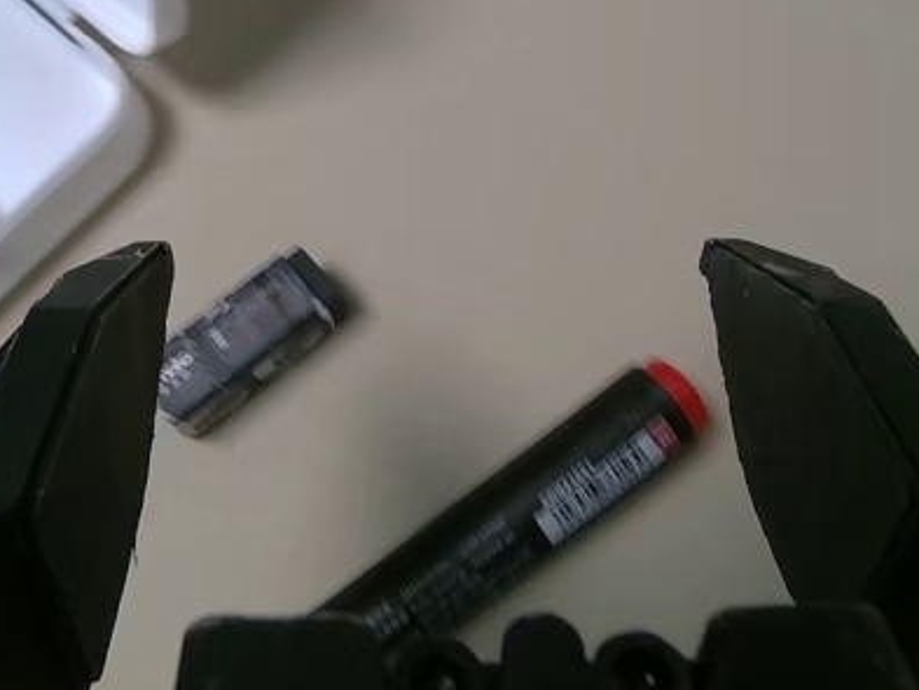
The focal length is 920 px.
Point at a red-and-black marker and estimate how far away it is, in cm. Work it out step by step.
Position in the image: (644, 422)
Endpoints: (488, 477), (549, 558)
Apparent size = sqrt((549 - 488)^2 + (558 - 477)^2) = 101 px
Actual size: about 1.8 cm
Distance = focal length * actual size / apparent size = 920 * 1.8 / 101 = 16.4 cm
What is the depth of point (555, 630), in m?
0.062
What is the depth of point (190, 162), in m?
0.220
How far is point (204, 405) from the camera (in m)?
0.185
